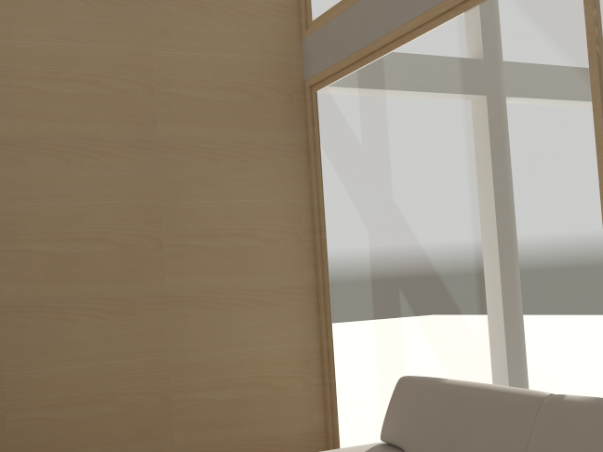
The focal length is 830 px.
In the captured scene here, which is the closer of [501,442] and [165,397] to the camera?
[501,442]

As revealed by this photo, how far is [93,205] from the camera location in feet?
16.9

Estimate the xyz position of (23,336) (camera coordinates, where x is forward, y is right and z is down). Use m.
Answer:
(4.89, -1.65, 0.66)

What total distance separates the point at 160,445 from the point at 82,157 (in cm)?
188

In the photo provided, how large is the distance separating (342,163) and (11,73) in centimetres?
215

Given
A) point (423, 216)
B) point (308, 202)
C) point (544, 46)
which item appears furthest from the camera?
point (308, 202)

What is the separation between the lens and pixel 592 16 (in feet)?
11.4

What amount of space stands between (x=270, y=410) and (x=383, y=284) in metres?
1.24

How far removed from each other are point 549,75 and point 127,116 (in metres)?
2.72

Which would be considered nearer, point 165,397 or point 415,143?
point 415,143

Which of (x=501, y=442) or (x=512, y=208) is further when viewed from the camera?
(x=512, y=208)

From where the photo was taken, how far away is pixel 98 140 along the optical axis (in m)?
5.20

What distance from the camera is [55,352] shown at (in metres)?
4.96

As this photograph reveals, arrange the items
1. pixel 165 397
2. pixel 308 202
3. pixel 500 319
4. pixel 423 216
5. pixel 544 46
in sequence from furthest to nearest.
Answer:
1. pixel 308 202
2. pixel 165 397
3. pixel 423 216
4. pixel 500 319
5. pixel 544 46

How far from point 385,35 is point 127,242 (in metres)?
2.04

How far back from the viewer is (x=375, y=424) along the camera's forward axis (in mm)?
5167

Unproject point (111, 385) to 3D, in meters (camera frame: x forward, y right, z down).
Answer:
(5.08, -1.18, 0.99)

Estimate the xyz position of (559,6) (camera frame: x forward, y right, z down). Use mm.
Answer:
(3672, 1142, -973)

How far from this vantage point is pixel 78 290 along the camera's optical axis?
5.05m

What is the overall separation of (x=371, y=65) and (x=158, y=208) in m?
1.63

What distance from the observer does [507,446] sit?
8.75 feet

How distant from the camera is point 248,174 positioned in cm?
563

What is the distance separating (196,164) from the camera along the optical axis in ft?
17.9
